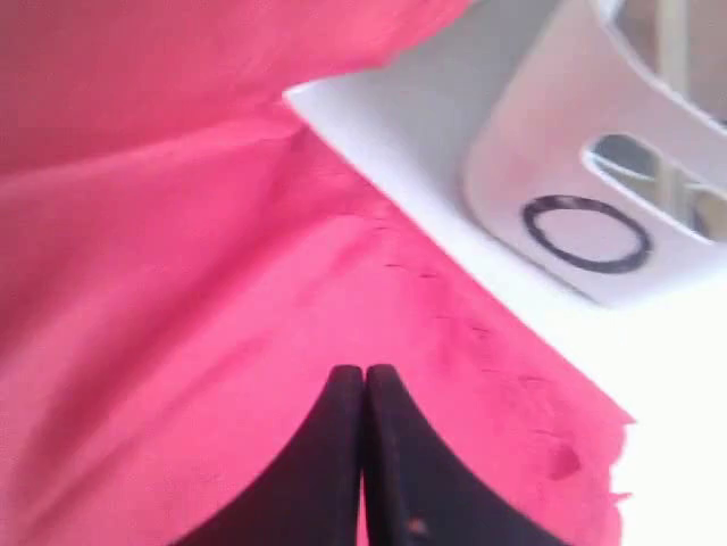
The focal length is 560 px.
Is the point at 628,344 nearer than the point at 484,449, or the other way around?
the point at 484,449

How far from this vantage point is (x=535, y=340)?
12.20 inches

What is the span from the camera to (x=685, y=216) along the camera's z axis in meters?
0.249

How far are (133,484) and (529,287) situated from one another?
0.737 ft

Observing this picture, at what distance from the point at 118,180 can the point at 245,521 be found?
269 mm

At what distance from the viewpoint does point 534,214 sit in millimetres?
292

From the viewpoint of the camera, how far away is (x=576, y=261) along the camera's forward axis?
303 mm

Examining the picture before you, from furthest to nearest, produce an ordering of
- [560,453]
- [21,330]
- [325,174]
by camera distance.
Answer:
[325,174]
[560,453]
[21,330]

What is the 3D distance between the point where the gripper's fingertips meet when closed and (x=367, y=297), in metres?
0.184

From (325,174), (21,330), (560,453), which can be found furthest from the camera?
(325,174)

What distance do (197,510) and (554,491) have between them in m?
0.170

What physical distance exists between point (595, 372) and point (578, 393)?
1.7 cm

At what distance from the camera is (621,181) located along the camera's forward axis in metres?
0.249

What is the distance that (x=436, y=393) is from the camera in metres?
0.288

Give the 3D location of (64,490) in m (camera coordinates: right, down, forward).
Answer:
(-0.123, 0.100, 0.234)

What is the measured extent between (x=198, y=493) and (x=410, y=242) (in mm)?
165

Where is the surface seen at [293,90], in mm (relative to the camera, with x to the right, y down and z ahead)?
(-41, -97, 342)

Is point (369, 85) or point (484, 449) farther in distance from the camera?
point (369, 85)

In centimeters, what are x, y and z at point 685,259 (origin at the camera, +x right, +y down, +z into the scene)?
(15.0, 0.5, 26.2)

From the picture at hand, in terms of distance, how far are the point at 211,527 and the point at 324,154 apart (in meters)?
0.281

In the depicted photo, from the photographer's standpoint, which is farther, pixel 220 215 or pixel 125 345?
pixel 220 215

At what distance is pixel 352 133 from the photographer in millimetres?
339

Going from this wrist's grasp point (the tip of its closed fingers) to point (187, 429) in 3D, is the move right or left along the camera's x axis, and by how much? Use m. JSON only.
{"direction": "left", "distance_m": 0.078}

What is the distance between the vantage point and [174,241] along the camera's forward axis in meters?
0.290

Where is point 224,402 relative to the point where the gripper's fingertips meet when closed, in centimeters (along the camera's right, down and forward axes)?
(-6.4, 4.0, 14.5)

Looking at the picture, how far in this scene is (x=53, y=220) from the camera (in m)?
0.280

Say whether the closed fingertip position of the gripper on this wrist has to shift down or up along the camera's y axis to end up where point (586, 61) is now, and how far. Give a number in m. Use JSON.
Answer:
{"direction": "up", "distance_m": 0.104}
